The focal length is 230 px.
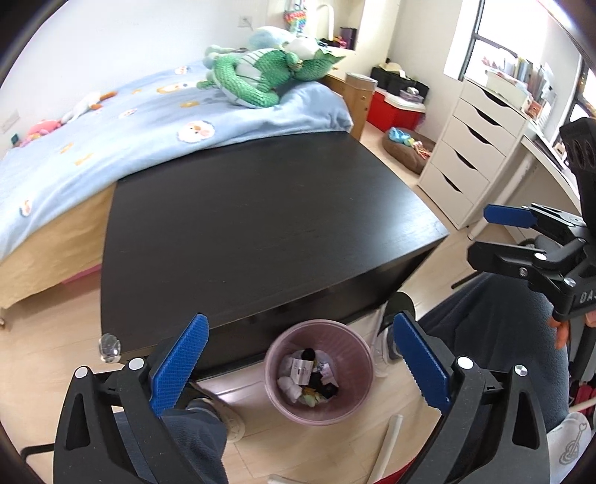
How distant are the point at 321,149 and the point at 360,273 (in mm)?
318

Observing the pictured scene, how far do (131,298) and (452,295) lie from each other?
1.623 ft

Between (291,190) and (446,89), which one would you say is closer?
(291,190)

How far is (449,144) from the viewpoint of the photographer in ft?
2.740

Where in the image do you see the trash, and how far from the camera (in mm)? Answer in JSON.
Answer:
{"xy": [309, 380], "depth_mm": 511}

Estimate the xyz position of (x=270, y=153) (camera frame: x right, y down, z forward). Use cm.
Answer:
(-6.5, -20.7, 44.8)

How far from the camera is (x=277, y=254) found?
0.304 metres

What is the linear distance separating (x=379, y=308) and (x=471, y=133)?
863 millimetres

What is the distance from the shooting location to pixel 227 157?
0.429 metres

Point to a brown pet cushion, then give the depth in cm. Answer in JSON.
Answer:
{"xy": [408, 149], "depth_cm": 118.4}

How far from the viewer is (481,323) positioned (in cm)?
22.6

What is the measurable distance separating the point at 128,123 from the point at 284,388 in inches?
35.63

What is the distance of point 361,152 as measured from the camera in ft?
1.627

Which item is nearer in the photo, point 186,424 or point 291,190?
point 186,424

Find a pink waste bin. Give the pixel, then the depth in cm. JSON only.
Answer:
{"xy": [294, 404], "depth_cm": 46.8}

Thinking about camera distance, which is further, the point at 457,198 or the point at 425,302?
the point at 457,198

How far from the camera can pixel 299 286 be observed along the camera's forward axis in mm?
280

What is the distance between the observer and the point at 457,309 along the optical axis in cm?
28.5

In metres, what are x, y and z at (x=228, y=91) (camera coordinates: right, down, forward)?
(-0.175, -0.388, 0.431)

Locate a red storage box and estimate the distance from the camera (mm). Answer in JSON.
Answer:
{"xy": [391, 112], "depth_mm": 1309}

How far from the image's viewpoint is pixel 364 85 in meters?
0.459
